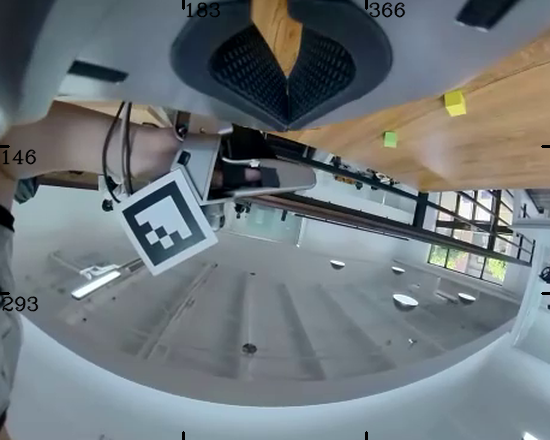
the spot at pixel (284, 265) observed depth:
584.4 cm
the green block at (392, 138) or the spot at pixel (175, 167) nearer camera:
the spot at pixel (175, 167)
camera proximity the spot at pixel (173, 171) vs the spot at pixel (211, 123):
the spot at pixel (173, 171)
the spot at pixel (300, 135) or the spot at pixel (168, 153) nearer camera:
the spot at pixel (168, 153)
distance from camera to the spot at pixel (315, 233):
579.4 cm
